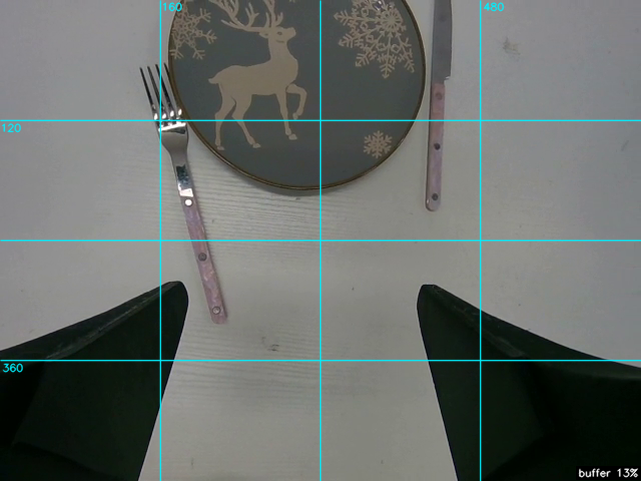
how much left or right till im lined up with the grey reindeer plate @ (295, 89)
left 0.5 inches
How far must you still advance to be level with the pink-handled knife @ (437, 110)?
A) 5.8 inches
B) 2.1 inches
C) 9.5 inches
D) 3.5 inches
C
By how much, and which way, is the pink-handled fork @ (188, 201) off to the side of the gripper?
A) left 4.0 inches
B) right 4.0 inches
A
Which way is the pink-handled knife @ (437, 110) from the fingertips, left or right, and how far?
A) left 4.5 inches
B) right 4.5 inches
B
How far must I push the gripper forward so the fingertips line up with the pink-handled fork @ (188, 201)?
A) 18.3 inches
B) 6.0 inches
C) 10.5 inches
B
